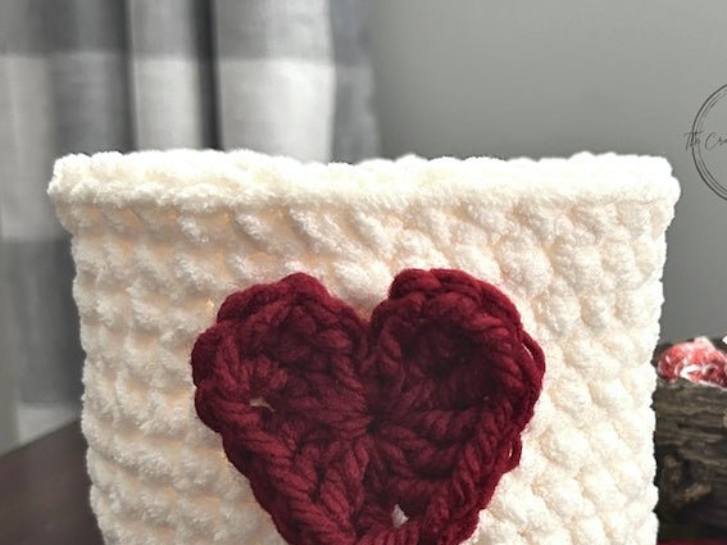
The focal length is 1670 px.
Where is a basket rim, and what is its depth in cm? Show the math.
Location: (355, 180)
Endpoints: (53, 180), (678, 185)
Size in pixels = √((678 - 53)² + (185 - 180)²) = 625 px
Actual size ≈ 16.7 cm
Depth = focal length · actual size / size in pixels = 1670 · 16.7 / 625 = 44.6 cm
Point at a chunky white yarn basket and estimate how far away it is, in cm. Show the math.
Location: (358, 253)
Endpoints: (86, 360), (650, 427)
Size in pixels = √((650 - 86)² + (427 - 360)²) = 568 px
Actual size ≈ 15.5 cm
Depth = focal length · actual size / size in pixels = 1670 · 15.5 / 568 = 45.6 cm
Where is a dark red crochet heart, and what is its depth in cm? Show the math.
Location: (369, 416)
Endpoints: (198, 400), (521, 431)
Size in pixels = √((521 - 198)² + (431 - 400)²) = 324 px
Actual size ≈ 8.4 cm
Depth = focal length · actual size / size in pixels = 1670 · 8.4 / 324 = 43.3 cm
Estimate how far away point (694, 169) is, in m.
0.592
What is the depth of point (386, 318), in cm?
42.9
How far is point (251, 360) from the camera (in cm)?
42.9
